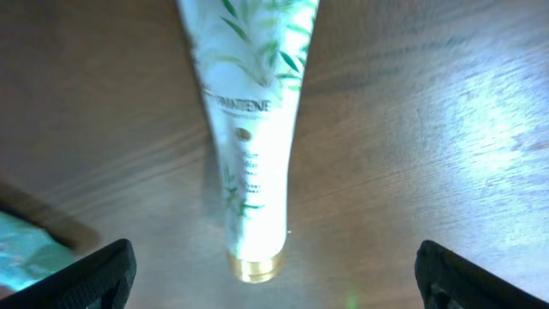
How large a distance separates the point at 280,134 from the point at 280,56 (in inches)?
1.68

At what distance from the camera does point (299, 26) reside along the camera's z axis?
0.418 feet

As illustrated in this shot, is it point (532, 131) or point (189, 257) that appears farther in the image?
point (189, 257)

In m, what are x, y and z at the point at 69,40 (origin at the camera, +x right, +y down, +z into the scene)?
(-0.125, -0.069, 0.169)

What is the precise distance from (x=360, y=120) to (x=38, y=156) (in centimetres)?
26.0

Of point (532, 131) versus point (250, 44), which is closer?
point (250, 44)

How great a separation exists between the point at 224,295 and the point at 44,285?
29.9cm

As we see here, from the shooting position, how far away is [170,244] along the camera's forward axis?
282 mm

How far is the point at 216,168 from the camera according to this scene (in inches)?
8.46

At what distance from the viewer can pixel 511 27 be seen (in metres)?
0.14

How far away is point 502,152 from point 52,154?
33.4 centimetres

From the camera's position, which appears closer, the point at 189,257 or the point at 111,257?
the point at 111,257

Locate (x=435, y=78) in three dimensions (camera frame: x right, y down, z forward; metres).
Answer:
(0.092, -0.043, 0.156)

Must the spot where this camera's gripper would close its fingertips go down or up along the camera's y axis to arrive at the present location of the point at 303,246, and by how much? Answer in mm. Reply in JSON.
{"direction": "down", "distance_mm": 51}

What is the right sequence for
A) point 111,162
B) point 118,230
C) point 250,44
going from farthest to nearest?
point 118,230 → point 111,162 → point 250,44

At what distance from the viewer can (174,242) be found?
27.9 cm

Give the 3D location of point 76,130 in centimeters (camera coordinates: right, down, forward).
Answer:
(-14.8, -1.8, 20.9)

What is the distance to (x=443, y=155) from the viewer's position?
0.18 m

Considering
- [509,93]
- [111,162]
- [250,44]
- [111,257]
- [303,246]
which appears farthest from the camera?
[303,246]

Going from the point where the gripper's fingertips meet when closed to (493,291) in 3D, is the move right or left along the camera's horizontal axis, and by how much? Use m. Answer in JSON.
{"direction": "right", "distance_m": 0.050}

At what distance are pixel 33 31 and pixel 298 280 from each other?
0.975 feet

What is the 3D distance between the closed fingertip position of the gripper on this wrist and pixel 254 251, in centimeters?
10.5

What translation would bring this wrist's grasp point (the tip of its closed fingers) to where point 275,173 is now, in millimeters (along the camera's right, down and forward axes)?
(2, -23, 73)

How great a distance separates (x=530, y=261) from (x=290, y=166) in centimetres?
22.1

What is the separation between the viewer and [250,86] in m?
0.14

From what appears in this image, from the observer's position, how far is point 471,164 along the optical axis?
18.6 cm

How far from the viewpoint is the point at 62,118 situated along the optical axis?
0.20 m
